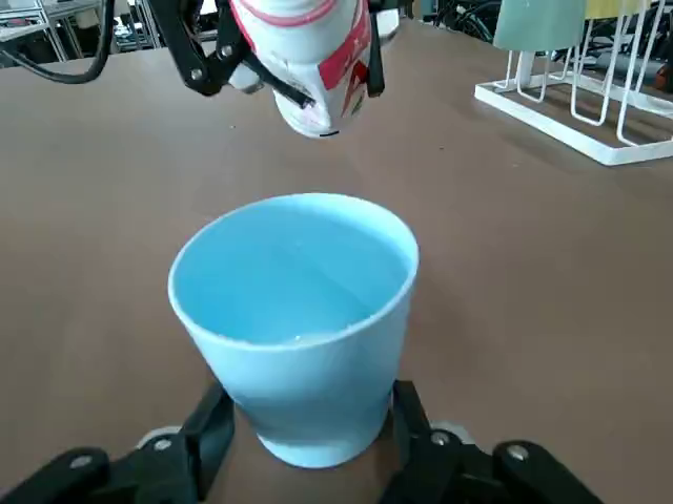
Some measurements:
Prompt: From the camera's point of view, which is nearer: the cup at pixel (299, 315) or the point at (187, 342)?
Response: the cup at pixel (299, 315)

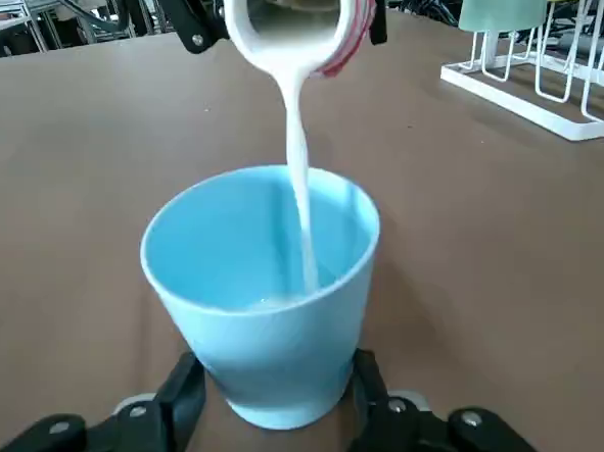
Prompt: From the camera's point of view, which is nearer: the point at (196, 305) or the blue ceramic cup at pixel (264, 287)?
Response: the point at (196, 305)

